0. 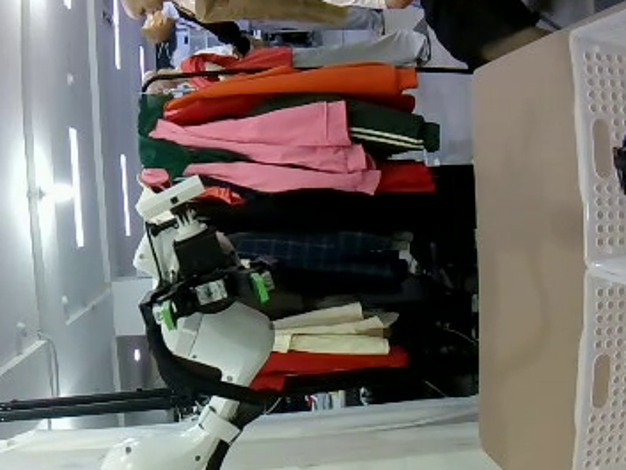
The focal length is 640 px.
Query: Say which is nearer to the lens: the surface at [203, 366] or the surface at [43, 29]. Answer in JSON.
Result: {"result": "surface at [203, 366]"}
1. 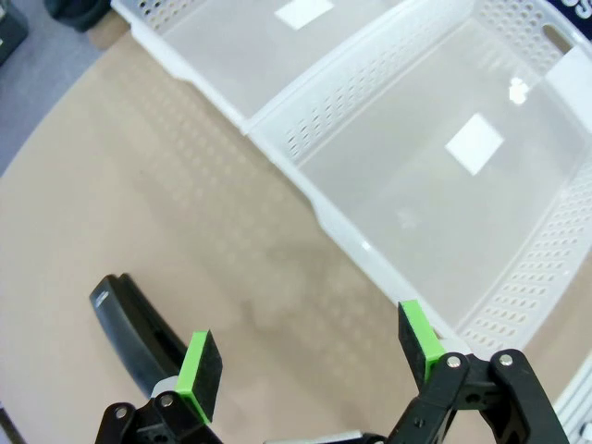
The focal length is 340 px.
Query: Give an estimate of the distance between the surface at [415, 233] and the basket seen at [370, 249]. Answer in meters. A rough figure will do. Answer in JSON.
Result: {"result_m": 0.1}
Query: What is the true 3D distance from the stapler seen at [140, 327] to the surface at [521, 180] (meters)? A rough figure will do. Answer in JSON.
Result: {"result_m": 0.3}
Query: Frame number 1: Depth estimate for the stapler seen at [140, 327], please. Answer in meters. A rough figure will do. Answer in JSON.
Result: {"result_m": 0.2}
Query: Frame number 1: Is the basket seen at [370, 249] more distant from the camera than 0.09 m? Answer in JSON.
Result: {"result": true}
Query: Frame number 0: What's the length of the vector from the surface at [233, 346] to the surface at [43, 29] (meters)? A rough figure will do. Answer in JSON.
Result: {"result_m": 4.6}
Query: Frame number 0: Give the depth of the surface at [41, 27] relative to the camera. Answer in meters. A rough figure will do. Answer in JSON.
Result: {"result_m": 4.4}
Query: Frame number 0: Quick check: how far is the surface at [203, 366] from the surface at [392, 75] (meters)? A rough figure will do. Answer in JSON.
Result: {"result_m": 1.4}
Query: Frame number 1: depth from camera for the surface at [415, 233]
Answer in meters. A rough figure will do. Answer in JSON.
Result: {"result_m": 0.3}
